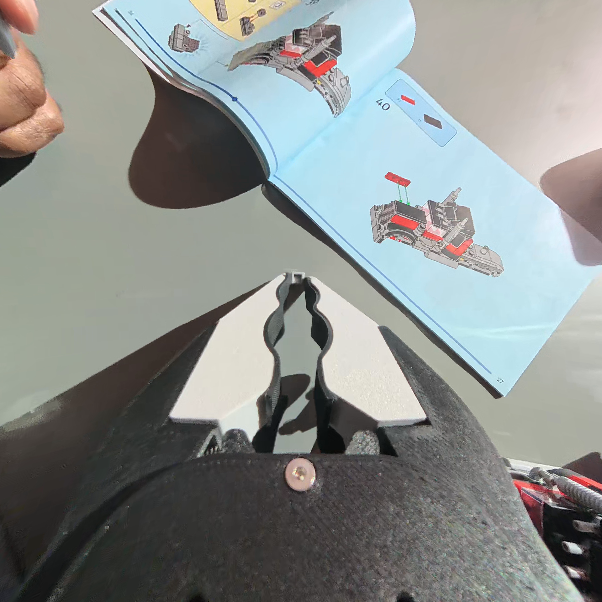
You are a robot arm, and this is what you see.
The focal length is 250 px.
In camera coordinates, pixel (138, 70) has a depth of 17.3 cm.
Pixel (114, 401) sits 14.0 cm from the camera.
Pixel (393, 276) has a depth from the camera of 15.9 cm.
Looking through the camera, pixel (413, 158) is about 17.2 cm away.
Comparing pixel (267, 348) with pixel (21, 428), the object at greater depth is pixel (21, 428).
